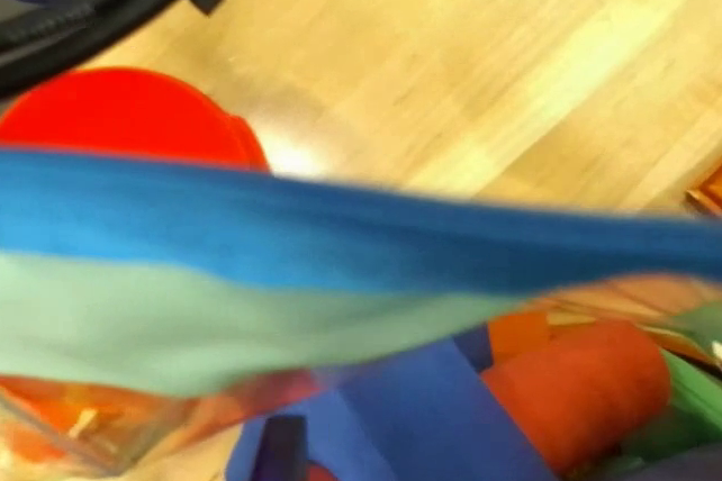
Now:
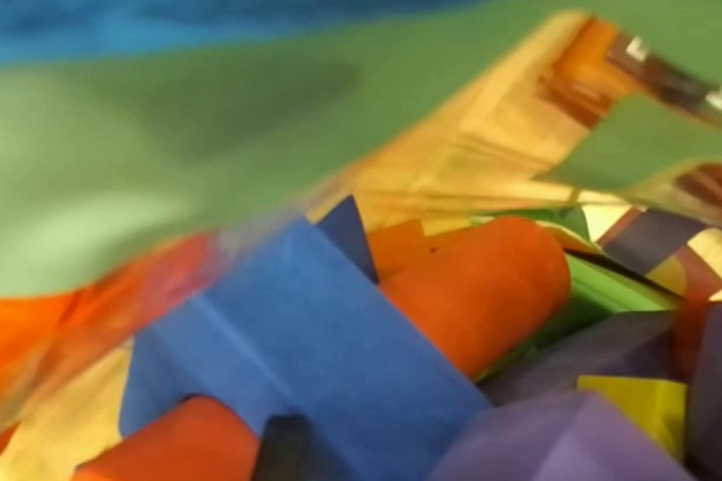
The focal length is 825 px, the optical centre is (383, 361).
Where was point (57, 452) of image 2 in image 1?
[176, 474]
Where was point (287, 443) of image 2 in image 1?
on the gripper
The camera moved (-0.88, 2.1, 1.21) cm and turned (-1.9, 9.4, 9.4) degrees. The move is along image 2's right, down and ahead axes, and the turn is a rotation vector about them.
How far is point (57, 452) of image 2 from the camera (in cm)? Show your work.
Match in image 1: (176, 474)
Lens distortion: small
With the camera's turn undone = (176, 474) rotated by (1.9, -9.4, -9.4) degrees = (47, 497)
Parallax in y = 497 - 452 = 45 px
Pixels from centre = 497 - 361 = 136 px
Depth = (focal length * move down - pixels from centre * move ahead) / parallax = (825 * 2.1 - 136 * 1.21) / 45 = (1732.5 - 164.56) / 45 = 1567.94 / 45 = 34.8 cm
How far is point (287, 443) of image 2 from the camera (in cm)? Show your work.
Match in image 1: it moves with the camera, so can't triangulate
Depth by eye: about 14.2 cm
